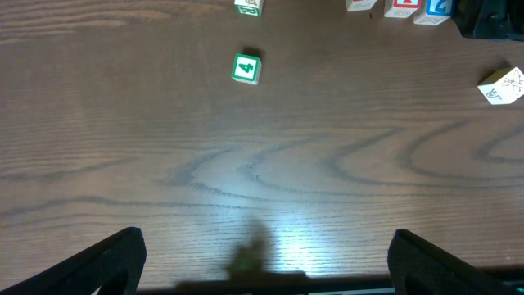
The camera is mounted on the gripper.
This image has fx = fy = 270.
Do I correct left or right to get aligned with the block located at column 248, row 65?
Left
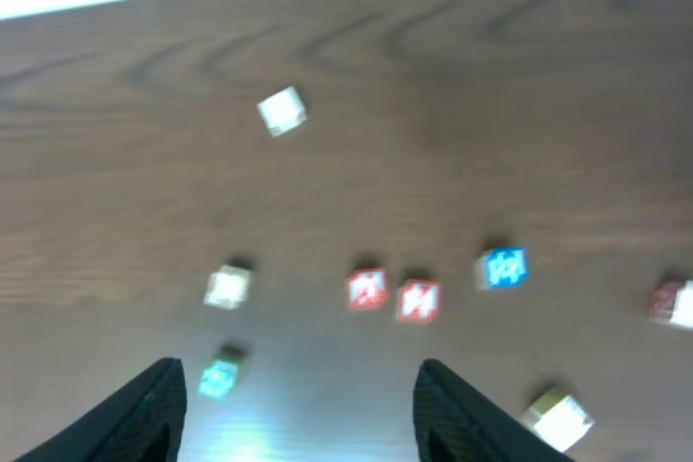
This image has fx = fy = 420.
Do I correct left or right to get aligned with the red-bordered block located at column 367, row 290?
Right
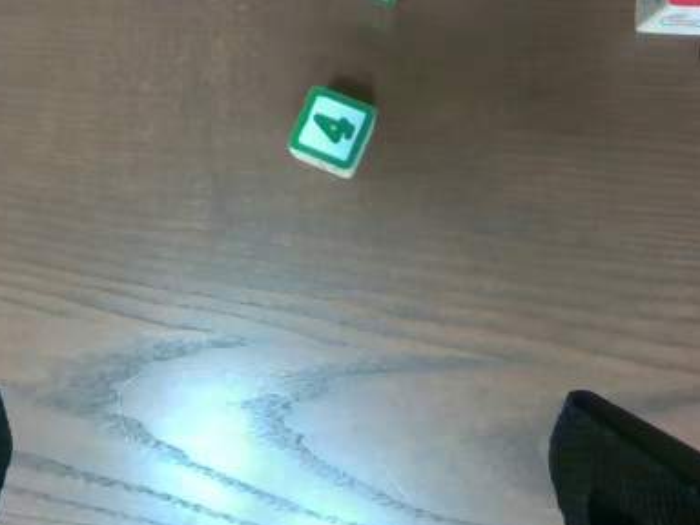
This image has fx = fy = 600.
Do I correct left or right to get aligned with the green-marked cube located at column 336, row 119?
Right
